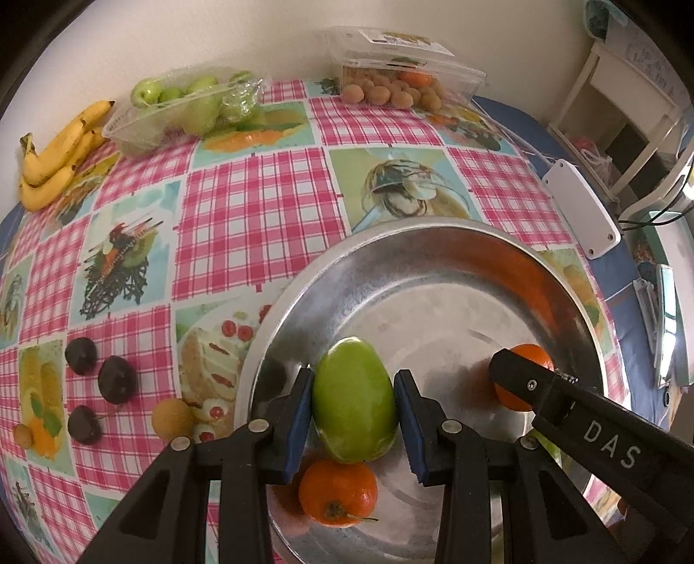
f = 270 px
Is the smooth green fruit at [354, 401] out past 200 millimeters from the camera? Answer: No.
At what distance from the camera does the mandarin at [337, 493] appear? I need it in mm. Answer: 91 millimeters.
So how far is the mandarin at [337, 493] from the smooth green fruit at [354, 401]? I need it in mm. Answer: 42 millimeters.
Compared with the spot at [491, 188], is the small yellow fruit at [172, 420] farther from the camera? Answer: No.
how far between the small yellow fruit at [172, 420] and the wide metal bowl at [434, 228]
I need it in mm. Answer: 175 millimeters.
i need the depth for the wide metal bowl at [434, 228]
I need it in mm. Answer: 142 millimeters.
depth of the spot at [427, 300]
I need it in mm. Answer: 159 millimeters.
